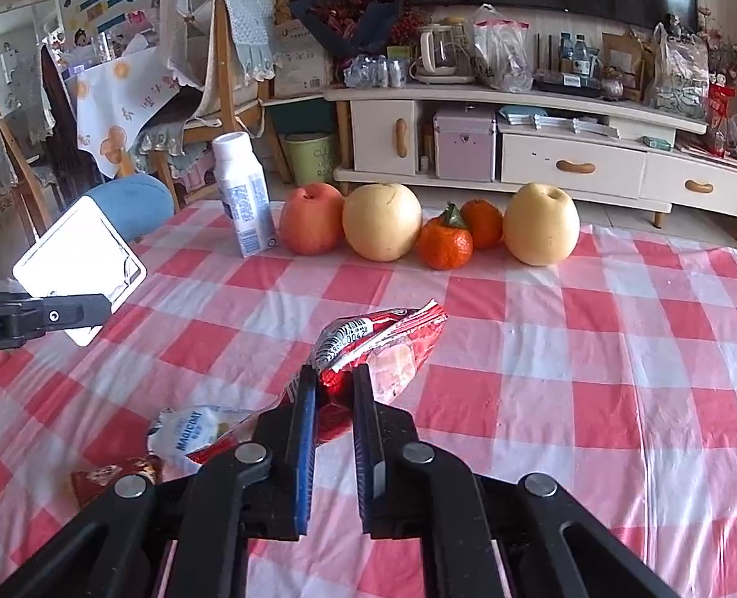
Weighing point [319, 584] against the checked tablecloth at pixel [565, 404] for camera distance, the nearer is point [319, 584].
Looking at point [167, 312] and point [519, 12], the one further back is point [519, 12].
When the crumpled white wrapper at pixel [192, 429] and point [378, 321] are compared by camera distance, the farther is the crumpled white wrapper at pixel [192, 429].
Of point [642, 148] and point [425, 496], the one nearer the lens is point [425, 496].
